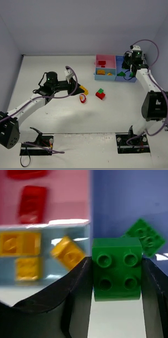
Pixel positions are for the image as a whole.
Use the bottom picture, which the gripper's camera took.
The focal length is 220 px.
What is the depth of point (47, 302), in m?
0.074
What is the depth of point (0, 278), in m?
0.332
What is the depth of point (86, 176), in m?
0.330
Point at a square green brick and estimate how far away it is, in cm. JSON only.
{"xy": [117, 276], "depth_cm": 14.0}
